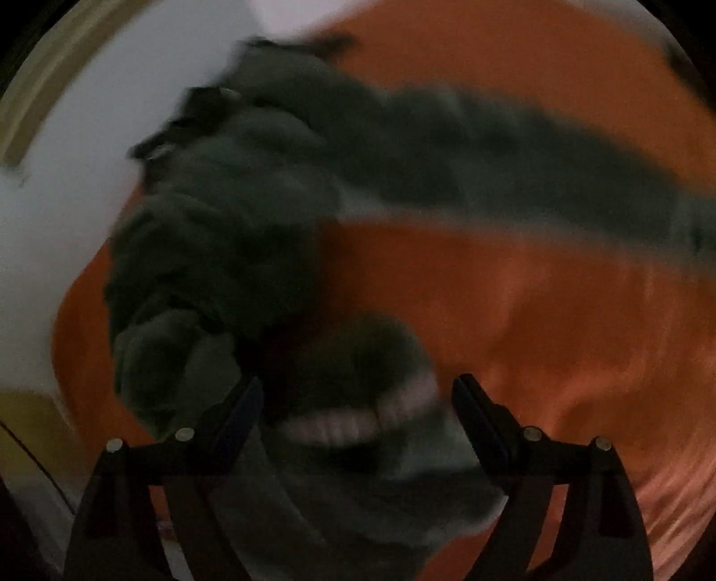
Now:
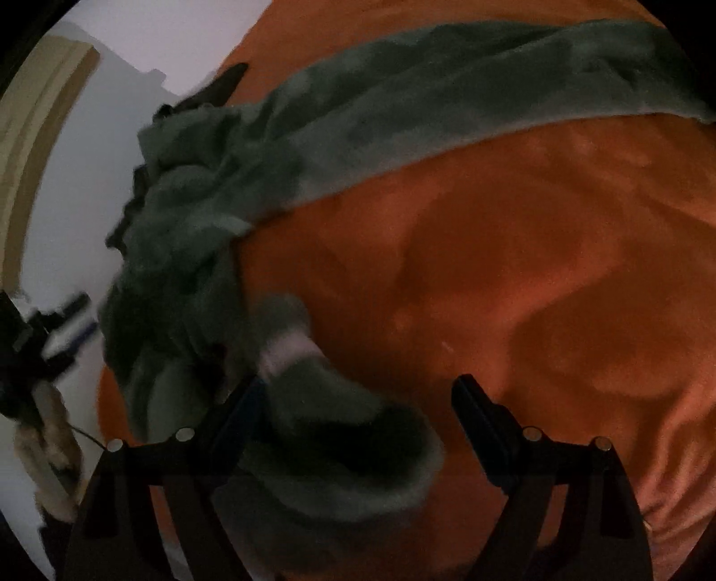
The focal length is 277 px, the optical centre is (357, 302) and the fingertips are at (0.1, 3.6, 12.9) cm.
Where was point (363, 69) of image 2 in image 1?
[517, 129]
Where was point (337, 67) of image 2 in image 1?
[495, 113]
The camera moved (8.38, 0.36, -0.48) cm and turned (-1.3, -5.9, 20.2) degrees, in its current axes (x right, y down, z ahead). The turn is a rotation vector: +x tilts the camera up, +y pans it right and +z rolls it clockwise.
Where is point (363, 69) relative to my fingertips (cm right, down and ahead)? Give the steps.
In image 1: (517, 129)
Lens distortion: too large to triangulate
Depth by eye ≈ 13.8 cm
Right of the camera ≈ 0.4 cm
Down from the camera ≈ -15.9 cm
From the fingertips = (right, down, depth) - fingertips = (0.4, -15.9, 13.8) - (0.1, 3.6, 12.9) = (0.3, -19.5, 0.9) cm
Is that point where the fingertips would close? no
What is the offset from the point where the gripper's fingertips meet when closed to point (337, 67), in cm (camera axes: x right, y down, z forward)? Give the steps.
In image 1: (495, 113)
Lens distortion: too large to triangulate
Depth by eye ≈ 14.5 cm
Right of the camera ≈ -1.5 cm
Down from the camera ≈ -17.0 cm
From the fingertips = (right, down, depth) - fingertips = (-1.5, -17.0, 14.5) - (0.1, 3.6, 12.9) = (-1.6, -20.6, 1.6) cm
Is that point where the fingertips would close? no
